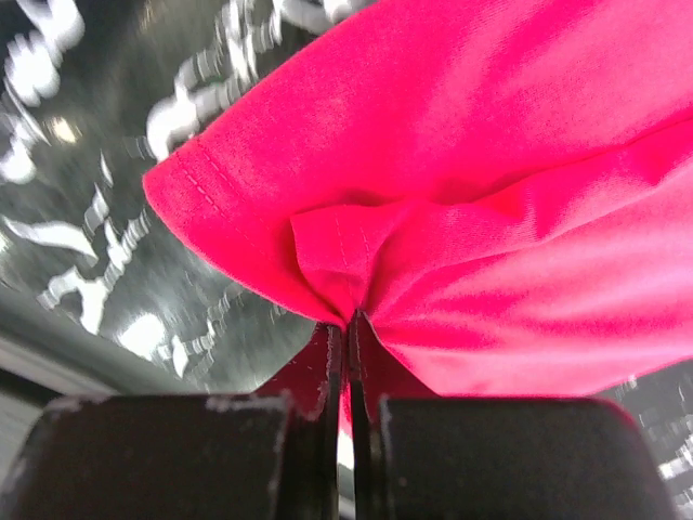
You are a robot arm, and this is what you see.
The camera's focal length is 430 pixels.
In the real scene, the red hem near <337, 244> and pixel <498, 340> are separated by 7.0 centimeters, point to point.
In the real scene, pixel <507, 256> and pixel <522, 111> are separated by 4.7 centimeters, point to point.
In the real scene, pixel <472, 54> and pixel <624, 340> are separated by 12.3 centimeters, point to point.
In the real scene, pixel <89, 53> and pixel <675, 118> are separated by 16.6 centimeters, point to point.
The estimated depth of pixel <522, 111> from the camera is 12.2 centimeters.
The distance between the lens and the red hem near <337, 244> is 12.9 centimeters.
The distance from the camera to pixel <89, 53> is 10.5 centimeters.
